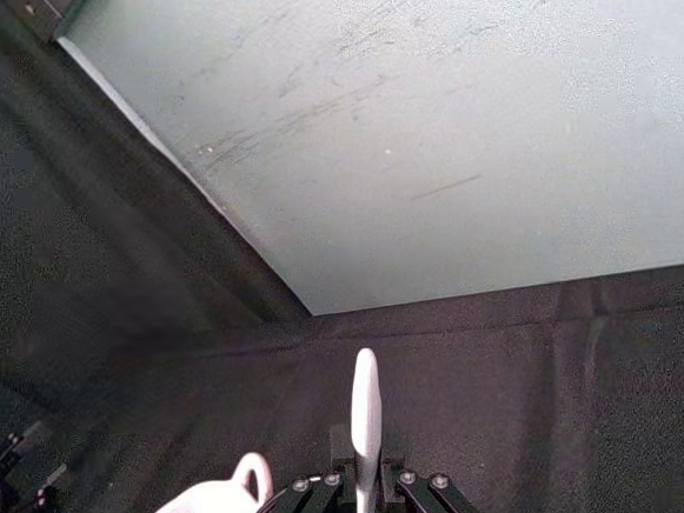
depth of the point at 164,214
1) 88.5 centimeters 2) 38.9 centimeters 3) 58.6 centimeters
-> 1) 88.5 centimeters
depth of the point at 8,125
1) 127.7 centimeters 2) 44.7 centimeters 3) 75.6 centimeters 4) 215.8 centimeters
-> 3) 75.6 centimeters
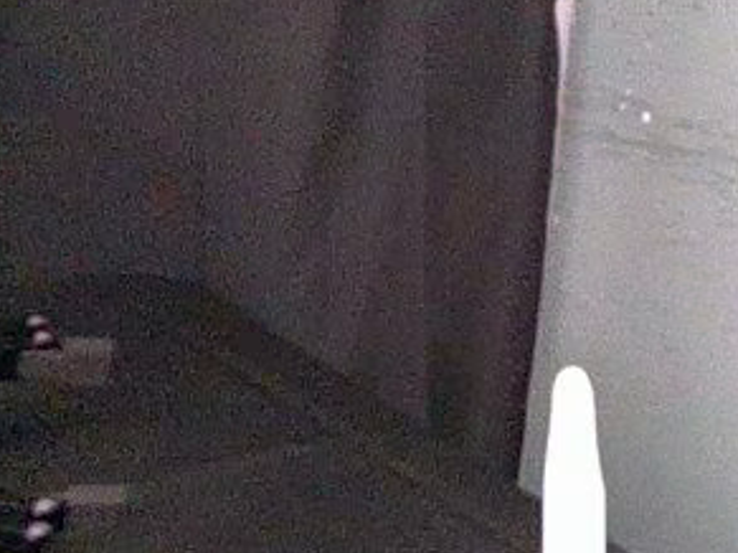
depth of the point at 688,92
1) 149.1 centimeters 2) 76.5 centimeters 3) 290.6 centimeters
-> 2) 76.5 centimeters
depth of the point at 358,533
1) 35.1 centimeters 2) 113.4 centimeters 3) 76.7 centimeters 4) 51.9 centimeters
-> 4) 51.9 centimeters
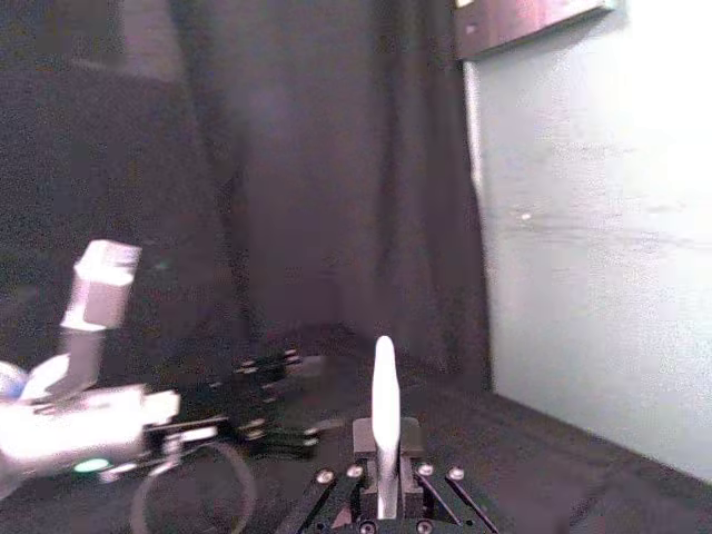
depth of the point at 691,176
1) 56.8 centimeters 2) 82.5 centimeters
-> 1) 56.8 centimeters
depth of the point at 253,314
1) 352.1 centimeters 2) 743.3 centimeters 3) 166.8 centimeters 4) 79.0 centimeters
-> 4) 79.0 centimeters
